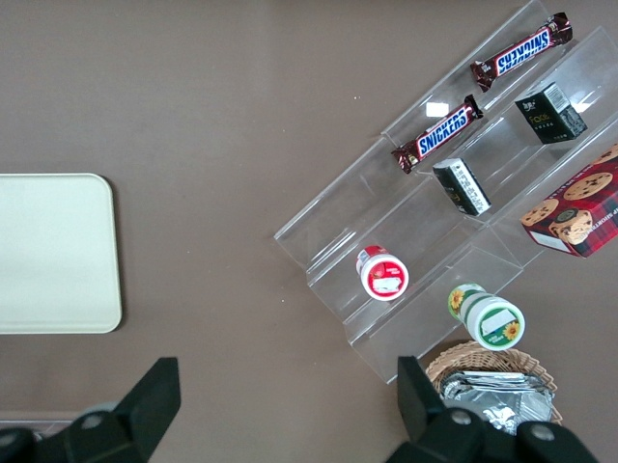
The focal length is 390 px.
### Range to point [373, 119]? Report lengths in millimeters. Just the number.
590

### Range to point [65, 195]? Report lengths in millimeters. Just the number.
612

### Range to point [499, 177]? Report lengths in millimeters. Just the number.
592

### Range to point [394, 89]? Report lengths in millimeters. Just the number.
583

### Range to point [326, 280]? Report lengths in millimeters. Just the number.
612

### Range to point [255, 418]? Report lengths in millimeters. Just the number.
666

